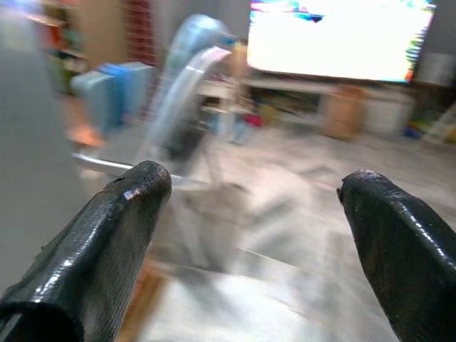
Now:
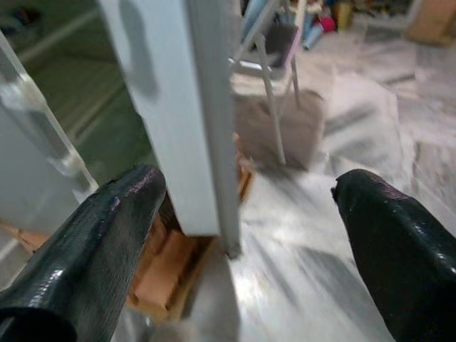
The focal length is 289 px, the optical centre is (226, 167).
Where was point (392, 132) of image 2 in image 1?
[310, 224]
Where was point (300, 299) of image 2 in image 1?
out of view
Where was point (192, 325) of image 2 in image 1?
out of view
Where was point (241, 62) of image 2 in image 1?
hidden
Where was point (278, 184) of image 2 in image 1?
[194, 291]
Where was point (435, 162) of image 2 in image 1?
[349, 254]
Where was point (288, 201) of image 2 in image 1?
[203, 312]
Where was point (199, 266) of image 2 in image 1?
out of view
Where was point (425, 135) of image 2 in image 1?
[339, 225]
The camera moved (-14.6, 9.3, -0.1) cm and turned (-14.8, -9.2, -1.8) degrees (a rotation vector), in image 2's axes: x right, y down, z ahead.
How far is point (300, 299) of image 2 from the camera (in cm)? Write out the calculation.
Same point in image 1: out of view, so can't triangulate
Estimated depth: about 81.0 cm
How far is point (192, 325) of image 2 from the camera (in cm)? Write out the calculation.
Same point in image 1: out of view, so can't triangulate
Estimated depth: about 77.9 cm
